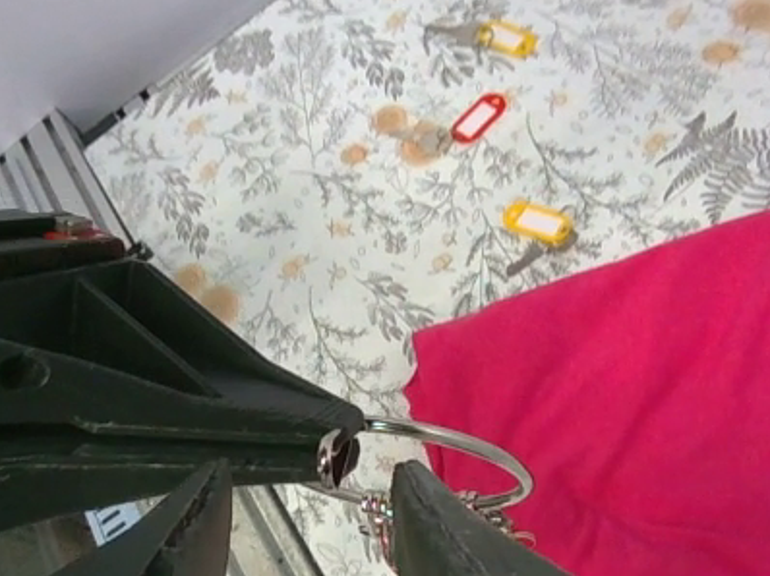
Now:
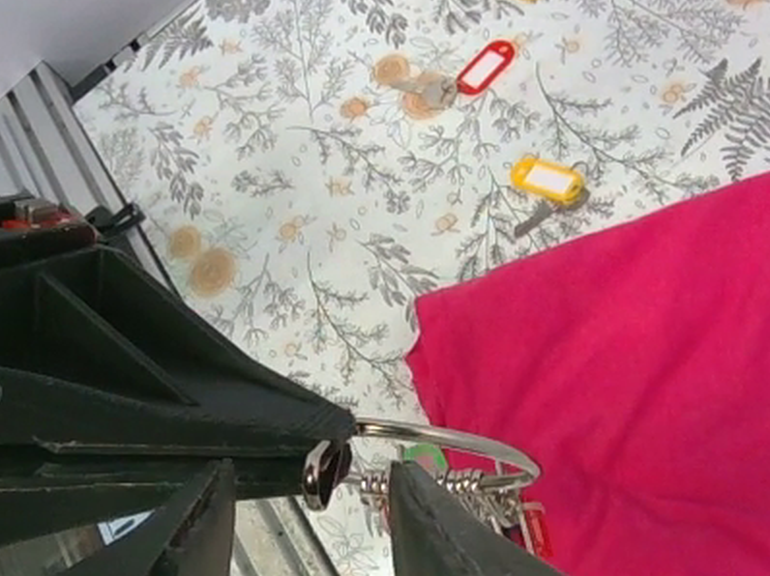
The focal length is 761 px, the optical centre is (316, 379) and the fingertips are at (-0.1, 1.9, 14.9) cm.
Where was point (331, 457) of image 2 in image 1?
[341, 445]
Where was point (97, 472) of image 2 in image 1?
[129, 453]
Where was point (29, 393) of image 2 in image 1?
[73, 376]
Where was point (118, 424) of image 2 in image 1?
[151, 408]
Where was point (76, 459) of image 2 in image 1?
[111, 439]
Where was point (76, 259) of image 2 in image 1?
[110, 269]
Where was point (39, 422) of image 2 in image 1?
[81, 403]
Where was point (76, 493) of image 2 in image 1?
[109, 473]
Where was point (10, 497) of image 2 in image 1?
[51, 473]
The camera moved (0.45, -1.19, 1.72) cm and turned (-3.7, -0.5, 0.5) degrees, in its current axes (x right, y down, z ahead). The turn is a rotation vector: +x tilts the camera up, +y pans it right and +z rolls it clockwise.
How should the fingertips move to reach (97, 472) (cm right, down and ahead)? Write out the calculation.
Match in image 1: (129, 453)
Lens distortion: small
With the camera's turn undone = (129, 453) rotated by (3.7, 0.5, -0.5) degrees = (137, 405)
Disparity in y = 405 - 472 = -67 px
Pixels from centre = 405 - 379 = 26 px
Depth = (focal length × move down - pixels from centre × move ahead) / disparity = (761 × (-1.19) - 26 × 1.72) / (-67) = (-905.59 - 44.72) / (-67) = -950.31 / (-67) = 14.2 cm
Right of the camera = (x - centre x) × depth / focal length = (97 - 316) × 14.2 / 761 = -4.1 cm
Down from the camera = (y - centre y) × depth / focal length = (472 - 379) × 14.2 / 761 = 1.7 cm
From the fingertips = (right, down, depth) - fingertips = (-4.1, 1.7, 14.2) - (-0.1, 1.9, 14.9) = (-4.0, -0.2, -0.7) cm
Between the fingers? maybe
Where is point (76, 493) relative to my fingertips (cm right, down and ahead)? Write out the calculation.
Match in image 1: (109, 473)
Lens distortion: small
With the camera's turn undone = (109, 473) rotated by (3.7, 0.5, -0.5) degrees = (118, 425)
Disparity in y = 425 - 493 = -68 px
Pixels from centre = 425 - 379 = 46 px
Depth = (focal length × move down - pixels from centre × move ahead) / disparity = (761 × (-1.19) - 46 × 1.72) / (-68) = (-905.59 - 79.12) / (-68) = -984.71 / (-68) = 14.5 cm
Right of the camera = (x - centre x) × depth / focal length = (76 - 316) × 14.5 / 761 = -4.6 cm
Down from the camera = (y - centre y) × depth / focal length = (493 - 379) × 14.5 / 761 = 2.2 cm
From the fingertips = (right, down, depth) - fingertips = (-4.6, 2.2, 14.5) - (-0.1, 1.9, 14.9) = (-4.5, 0.3, -0.4) cm
Between the fingers? maybe
